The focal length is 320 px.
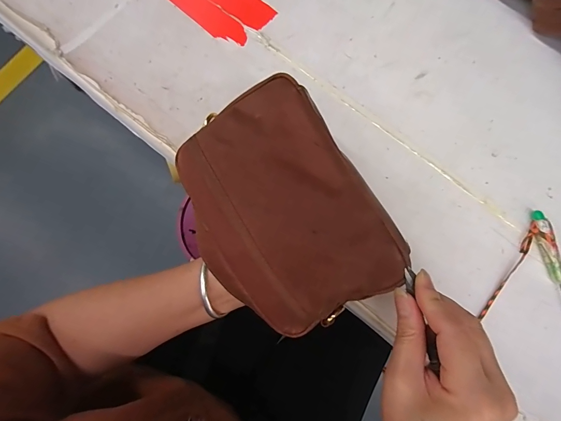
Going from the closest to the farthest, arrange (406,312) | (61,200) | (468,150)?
1. (406,312)
2. (468,150)
3. (61,200)

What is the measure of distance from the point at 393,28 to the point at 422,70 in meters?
0.058

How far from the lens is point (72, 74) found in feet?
1.110

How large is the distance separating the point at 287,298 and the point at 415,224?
0.157 m

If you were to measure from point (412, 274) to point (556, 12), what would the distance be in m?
0.332

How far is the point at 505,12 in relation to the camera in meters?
0.362

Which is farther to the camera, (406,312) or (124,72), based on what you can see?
(124,72)

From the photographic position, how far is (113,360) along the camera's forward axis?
29.3 centimetres

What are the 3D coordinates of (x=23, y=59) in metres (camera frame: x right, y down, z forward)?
(-0.957, -0.563, 1.216)

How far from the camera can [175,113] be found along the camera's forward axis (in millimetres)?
332

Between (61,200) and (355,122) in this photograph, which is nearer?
(355,122)

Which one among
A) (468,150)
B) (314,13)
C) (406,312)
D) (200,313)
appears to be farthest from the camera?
(314,13)

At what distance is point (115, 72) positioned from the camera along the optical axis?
337 millimetres

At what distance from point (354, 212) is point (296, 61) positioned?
20.6 centimetres

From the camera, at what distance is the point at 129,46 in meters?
0.344

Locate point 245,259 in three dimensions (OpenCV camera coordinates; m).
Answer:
(-0.025, 0.036, 0.238)

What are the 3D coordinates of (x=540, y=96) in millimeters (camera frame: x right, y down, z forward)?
(280, -122, 339)

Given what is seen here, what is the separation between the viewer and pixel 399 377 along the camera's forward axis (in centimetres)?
20.7

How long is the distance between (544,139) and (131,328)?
0.442 meters

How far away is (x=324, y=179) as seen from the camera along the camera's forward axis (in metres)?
0.225

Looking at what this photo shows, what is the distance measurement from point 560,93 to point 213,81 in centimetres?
37.3

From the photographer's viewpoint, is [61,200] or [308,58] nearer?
[308,58]

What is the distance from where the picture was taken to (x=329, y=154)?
228 millimetres
